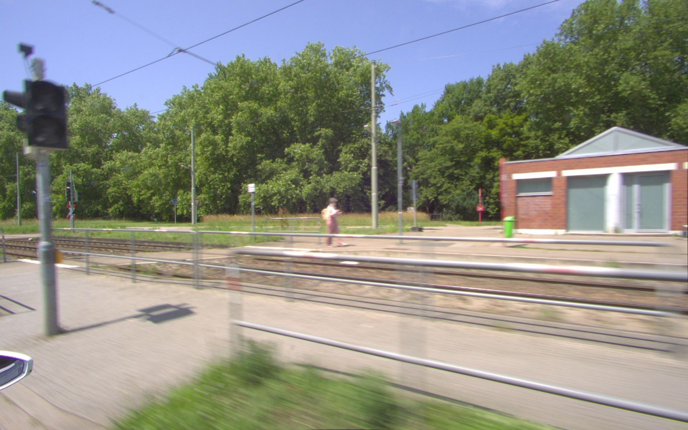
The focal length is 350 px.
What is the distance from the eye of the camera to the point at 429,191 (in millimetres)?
41798

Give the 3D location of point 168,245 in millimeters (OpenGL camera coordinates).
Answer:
(-8184, -1096, -16348)

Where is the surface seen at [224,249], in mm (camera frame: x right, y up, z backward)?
(-4590, -1022, -13488)

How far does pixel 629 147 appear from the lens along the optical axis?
14.5 m

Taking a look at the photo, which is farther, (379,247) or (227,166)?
(227,166)

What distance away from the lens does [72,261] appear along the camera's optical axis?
1040cm

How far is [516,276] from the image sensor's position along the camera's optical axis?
8.11 metres

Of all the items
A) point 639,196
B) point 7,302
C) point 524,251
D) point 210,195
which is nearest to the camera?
point 7,302

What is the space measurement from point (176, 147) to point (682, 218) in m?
53.2

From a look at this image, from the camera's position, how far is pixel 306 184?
42.6m

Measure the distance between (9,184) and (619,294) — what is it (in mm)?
83297

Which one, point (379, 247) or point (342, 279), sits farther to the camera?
point (379, 247)

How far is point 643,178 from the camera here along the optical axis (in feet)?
47.0

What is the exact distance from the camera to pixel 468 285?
7.11 metres

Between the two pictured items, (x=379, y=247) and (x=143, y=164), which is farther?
(x=143, y=164)

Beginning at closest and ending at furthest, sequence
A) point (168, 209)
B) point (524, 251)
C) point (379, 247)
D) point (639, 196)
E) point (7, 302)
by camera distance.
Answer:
point (7, 302)
point (524, 251)
point (379, 247)
point (639, 196)
point (168, 209)

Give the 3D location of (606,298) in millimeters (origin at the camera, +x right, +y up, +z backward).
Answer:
(4306, -1212, -5776)

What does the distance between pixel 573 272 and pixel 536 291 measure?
2.25 m

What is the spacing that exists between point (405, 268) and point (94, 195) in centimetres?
7326

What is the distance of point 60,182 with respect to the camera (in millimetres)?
59635

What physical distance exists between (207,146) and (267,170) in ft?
25.3

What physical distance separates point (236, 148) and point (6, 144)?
53161 millimetres

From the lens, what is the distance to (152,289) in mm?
6218
